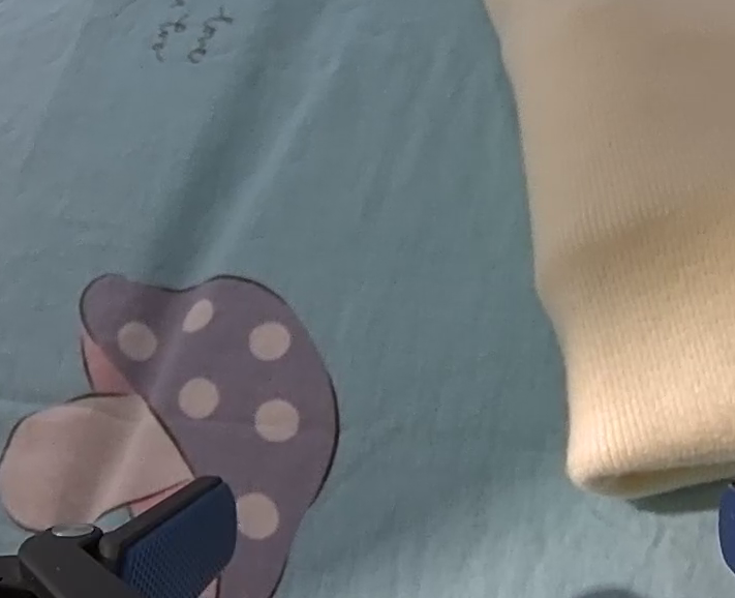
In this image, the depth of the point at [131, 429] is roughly 271 millimeters.
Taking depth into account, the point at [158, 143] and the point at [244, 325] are 116 millimeters apart.
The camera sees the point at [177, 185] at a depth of 331 millimeters.
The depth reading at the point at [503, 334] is 259 millimeters.
